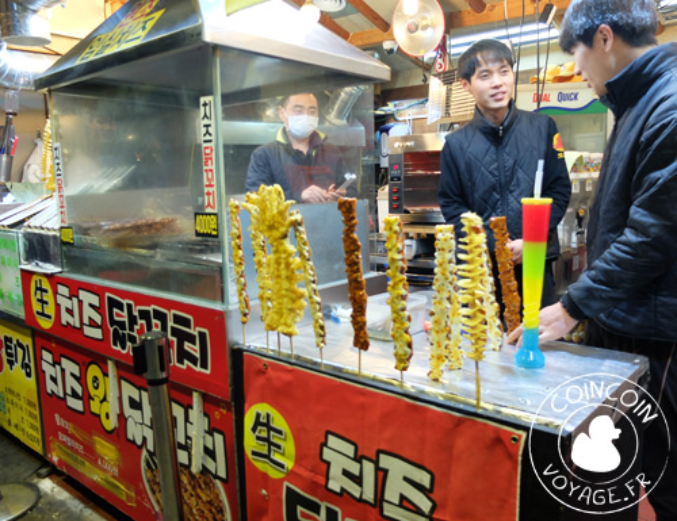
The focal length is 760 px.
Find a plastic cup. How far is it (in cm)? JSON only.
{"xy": [532, 276], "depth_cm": 156.5}
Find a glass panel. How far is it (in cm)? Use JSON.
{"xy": [140, 175], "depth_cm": 254.0}
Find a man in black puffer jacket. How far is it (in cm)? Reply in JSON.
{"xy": [501, 156], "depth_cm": 243.4}
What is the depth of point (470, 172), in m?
2.480
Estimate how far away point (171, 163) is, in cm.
243.6
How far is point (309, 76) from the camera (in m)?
2.256
